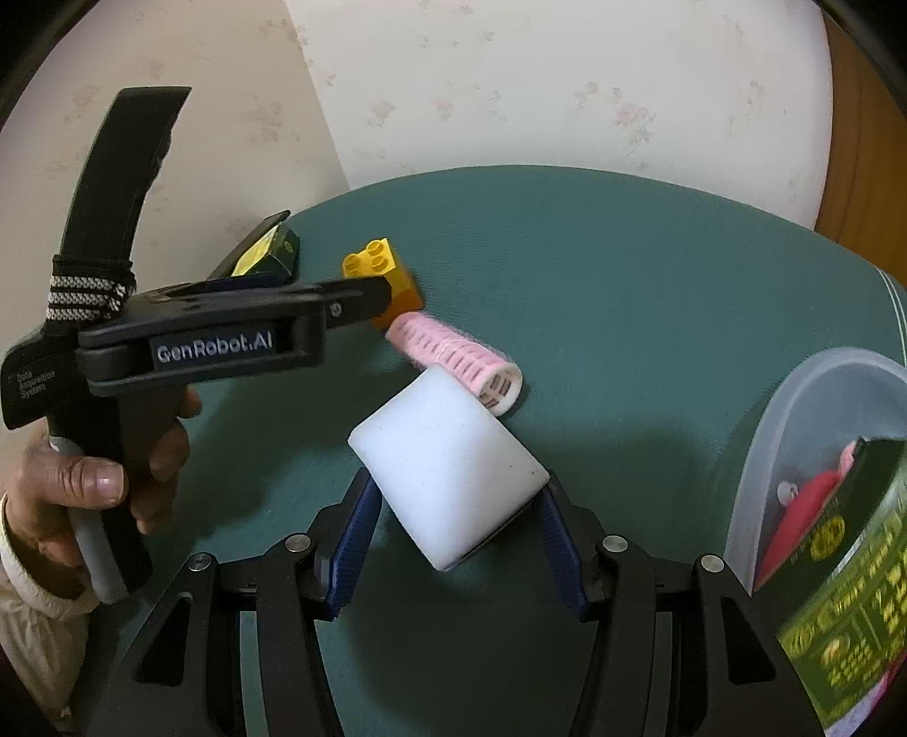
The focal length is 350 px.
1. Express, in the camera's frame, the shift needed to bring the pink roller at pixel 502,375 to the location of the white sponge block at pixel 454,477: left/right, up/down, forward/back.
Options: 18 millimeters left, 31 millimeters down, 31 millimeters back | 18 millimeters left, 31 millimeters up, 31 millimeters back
18 millimeters left, 31 millimeters down, 31 millimeters back
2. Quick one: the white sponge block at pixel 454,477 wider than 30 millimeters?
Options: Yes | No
Yes
